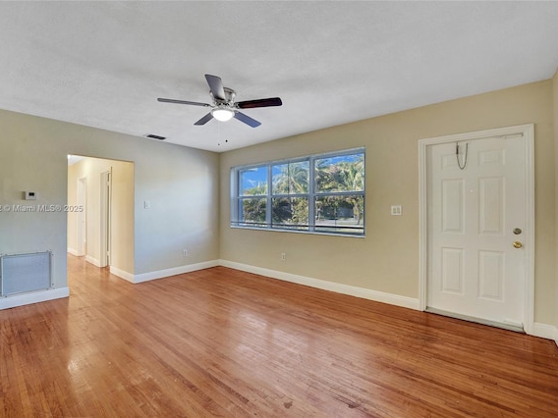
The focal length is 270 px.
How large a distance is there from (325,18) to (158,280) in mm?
4523

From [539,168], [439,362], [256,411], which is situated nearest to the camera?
[256,411]

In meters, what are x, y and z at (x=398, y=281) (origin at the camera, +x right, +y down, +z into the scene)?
(1.51, 0.92, 3.53)

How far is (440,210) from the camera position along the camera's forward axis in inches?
130

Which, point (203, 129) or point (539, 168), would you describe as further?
point (203, 129)

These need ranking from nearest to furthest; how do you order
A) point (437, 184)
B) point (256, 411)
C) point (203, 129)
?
point (256, 411) → point (437, 184) → point (203, 129)

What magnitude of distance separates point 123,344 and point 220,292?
1658mm

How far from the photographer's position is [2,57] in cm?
214

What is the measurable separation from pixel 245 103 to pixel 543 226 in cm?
307

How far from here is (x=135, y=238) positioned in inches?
180

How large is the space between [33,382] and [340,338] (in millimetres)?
2494

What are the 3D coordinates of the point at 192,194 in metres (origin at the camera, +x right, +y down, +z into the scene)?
(-1.75, -0.29, 5.42)

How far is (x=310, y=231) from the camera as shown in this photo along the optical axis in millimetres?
4483

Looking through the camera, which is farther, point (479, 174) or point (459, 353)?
point (479, 174)

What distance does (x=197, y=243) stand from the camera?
18.1 ft

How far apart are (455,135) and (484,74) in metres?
0.73

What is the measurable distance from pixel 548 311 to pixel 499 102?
2.12 metres

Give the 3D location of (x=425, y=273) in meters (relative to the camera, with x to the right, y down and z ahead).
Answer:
(1.77, 0.78, 3.36)

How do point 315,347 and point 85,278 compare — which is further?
point 85,278

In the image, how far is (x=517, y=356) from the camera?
2366 mm

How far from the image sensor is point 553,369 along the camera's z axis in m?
2.19

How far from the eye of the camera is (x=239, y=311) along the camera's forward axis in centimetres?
334

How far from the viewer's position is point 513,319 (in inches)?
114
